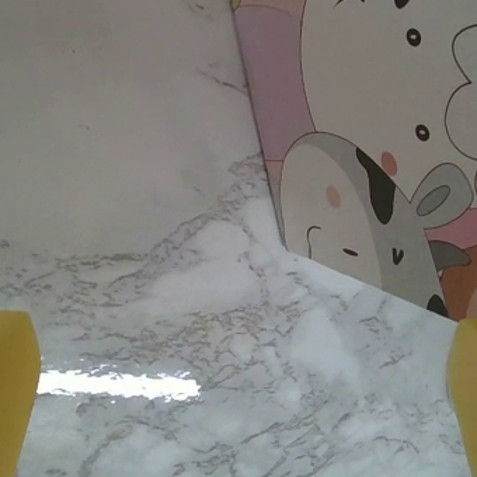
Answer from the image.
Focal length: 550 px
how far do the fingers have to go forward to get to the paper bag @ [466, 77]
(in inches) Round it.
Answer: 1 inch
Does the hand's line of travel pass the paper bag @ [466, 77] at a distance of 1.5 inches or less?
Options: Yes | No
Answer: No
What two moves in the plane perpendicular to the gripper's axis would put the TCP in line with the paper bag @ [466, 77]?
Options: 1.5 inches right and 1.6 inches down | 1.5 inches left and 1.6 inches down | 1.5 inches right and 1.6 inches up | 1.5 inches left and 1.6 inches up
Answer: 1.5 inches right and 1.6 inches up
